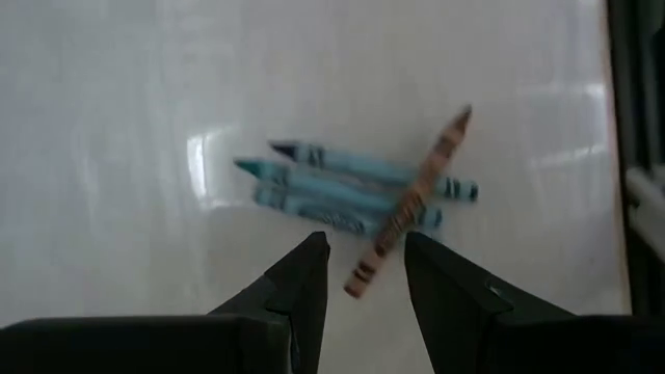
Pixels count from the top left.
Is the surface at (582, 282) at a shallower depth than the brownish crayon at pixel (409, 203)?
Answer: No.
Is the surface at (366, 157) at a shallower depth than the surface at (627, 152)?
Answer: Yes.
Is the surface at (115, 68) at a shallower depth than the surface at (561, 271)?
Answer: Yes.
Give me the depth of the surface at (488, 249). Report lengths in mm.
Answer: About 135mm.
